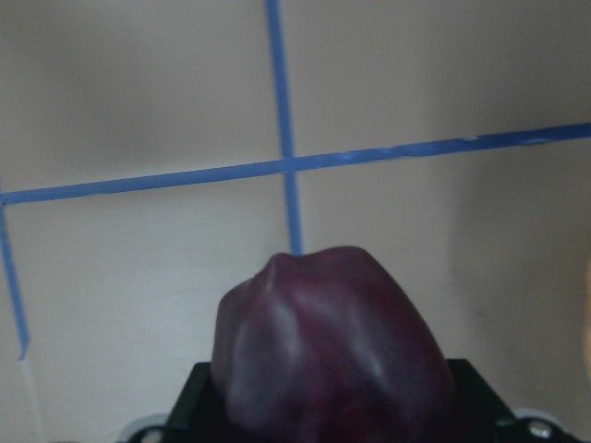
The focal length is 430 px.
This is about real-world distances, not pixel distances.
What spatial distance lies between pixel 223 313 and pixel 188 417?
44mm

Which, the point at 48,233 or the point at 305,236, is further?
the point at 48,233

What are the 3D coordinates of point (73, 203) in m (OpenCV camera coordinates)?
(-0.178, -0.014, 0.341)

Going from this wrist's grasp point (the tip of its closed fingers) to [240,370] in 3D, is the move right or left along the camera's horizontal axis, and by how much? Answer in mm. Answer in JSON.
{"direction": "left", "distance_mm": 28}

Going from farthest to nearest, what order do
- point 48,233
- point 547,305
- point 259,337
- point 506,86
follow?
point 48,233
point 547,305
point 506,86
point 259,337

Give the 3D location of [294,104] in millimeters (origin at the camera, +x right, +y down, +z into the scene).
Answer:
(-2, -83, 306)

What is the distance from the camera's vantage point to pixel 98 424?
374 mm

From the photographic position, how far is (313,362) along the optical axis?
118 mm

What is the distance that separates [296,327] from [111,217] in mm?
263

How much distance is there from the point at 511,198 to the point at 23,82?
37.3cm

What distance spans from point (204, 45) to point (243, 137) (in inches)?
2.77

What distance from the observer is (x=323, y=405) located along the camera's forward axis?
0.376ft

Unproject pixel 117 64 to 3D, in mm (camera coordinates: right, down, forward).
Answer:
(-133, -117, 317)

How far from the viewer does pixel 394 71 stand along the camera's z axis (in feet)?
0.966

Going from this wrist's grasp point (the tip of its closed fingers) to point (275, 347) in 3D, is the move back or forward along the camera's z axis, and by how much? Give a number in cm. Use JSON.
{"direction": "back", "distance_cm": 3.7}

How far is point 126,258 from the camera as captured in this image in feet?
1.125

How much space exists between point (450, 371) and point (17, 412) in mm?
408

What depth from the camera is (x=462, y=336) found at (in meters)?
0.319

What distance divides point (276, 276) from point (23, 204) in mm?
303

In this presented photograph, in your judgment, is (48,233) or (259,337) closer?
(259,337)

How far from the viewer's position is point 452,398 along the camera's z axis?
0.128 meters

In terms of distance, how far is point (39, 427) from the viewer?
383 millimetres

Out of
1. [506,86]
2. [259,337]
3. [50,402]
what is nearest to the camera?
[259,337]

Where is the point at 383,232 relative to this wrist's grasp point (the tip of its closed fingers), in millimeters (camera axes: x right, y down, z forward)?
(51, -50, 153)

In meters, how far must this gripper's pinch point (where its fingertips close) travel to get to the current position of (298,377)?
0.047

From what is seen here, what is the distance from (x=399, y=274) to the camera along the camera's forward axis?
317 mm

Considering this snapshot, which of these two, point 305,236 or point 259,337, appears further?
point 305,236
